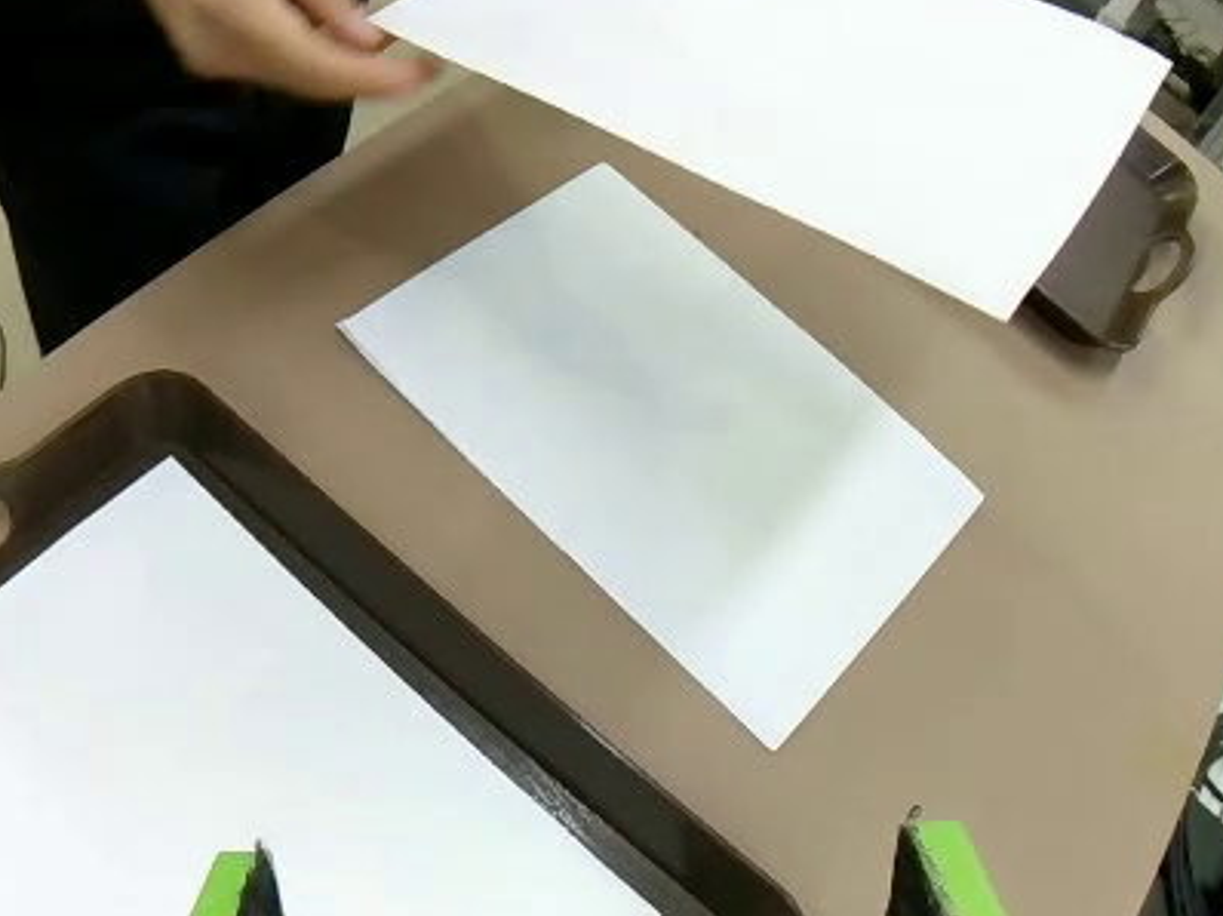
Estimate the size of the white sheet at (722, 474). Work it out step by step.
True size ≈ 29.8 cm
Edge pixels: (475, 240), (881, 625)
Size in the image = √((881 − 475)² + (625 − 240)²) = 560 px
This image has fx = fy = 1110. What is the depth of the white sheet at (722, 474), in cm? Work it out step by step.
Distance = focal length × true size ÷ size in the image = 1110 × 29.8 ÷ 560 = 59.1 cm
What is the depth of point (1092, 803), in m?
0.52
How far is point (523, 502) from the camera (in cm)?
52.5
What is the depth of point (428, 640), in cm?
47.3
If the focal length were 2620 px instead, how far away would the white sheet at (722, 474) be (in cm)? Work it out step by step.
Distance = focal length × true size ÷ size in the image = 2620 × 29.8 ÷ 560 = 139.4 cm
